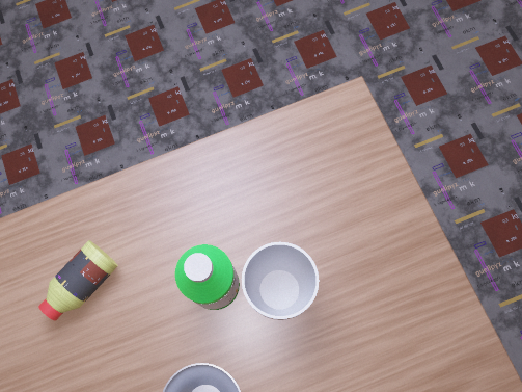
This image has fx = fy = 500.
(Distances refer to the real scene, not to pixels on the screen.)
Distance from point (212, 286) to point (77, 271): 7.8 in
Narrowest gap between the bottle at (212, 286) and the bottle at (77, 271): 3.8 in
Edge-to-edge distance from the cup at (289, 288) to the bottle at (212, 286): 0.4 in
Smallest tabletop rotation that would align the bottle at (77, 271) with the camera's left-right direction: 49 degrees
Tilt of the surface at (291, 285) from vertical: 89 degrees
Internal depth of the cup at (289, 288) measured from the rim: 3.8 in
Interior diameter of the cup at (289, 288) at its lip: 3.2 in
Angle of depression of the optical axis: 73 degrees
